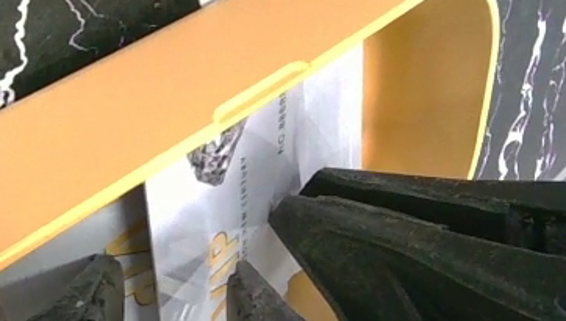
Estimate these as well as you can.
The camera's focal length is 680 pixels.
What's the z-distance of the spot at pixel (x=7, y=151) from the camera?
107 mm
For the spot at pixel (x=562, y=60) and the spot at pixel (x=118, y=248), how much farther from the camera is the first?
258 mm
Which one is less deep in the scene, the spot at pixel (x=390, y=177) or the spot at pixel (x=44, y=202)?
the spot at pixel (x=44, y=202)
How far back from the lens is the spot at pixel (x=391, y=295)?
152 mm
